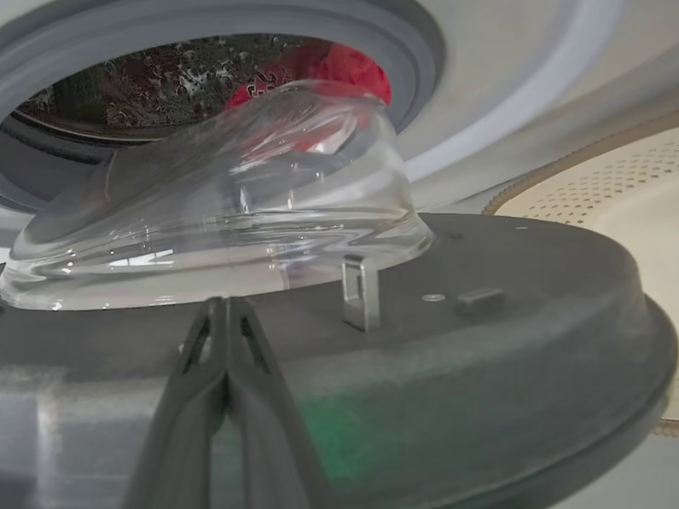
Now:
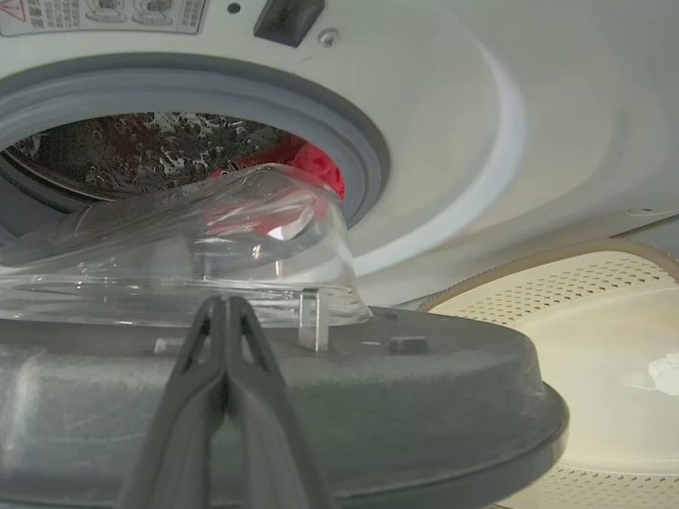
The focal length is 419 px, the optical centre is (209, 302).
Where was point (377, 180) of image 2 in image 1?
[430, 69]
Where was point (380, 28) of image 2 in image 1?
out of view
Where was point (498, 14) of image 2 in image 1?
out of view
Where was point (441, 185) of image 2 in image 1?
[510, 62]
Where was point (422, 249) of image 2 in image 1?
[491, 138]
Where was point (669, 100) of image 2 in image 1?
out of view
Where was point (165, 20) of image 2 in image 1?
out of view
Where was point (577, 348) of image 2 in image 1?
out of view
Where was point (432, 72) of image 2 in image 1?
out of view
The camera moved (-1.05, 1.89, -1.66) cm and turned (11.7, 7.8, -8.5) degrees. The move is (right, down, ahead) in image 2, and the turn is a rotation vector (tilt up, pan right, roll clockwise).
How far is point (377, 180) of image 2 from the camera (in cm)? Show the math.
Match in image 1: (430, 69)
Lens distortion: small
With the camera's turn undone = (430, 69) rotated by (-11.7, -7.8, 8.5) degrees = (370, 206)
Disparity in y = 206 − 180 = 26 px
Pixels from centre = 206 − 302 = -96 px
Depth = (focal length × move down − pixels from centre × move ahead) ÷ disparity = (419 × 1.89 − (-96) × (-1.66)) ÷ 26 = (791.91 − 159.36) ÷ 26 = 632.55 ÷ 26 = 24.3 cm
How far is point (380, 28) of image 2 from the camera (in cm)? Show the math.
Match in image 1: out of view, so can't triangulate
Depth ≈ 15.2 cm
